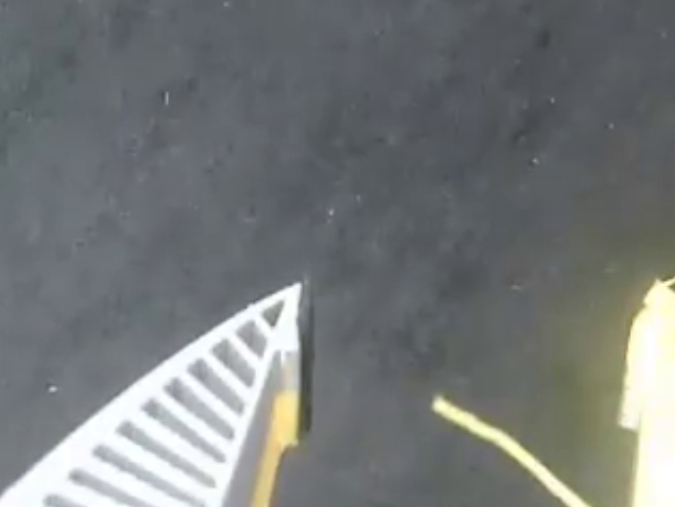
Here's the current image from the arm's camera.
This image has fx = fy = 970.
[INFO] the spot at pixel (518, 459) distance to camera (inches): 8.4
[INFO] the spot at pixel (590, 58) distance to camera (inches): 8.4
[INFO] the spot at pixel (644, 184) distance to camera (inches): 8.3
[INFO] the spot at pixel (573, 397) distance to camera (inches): 8.4
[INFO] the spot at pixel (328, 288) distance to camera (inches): 8.8
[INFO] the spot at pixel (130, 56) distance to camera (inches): 9.2
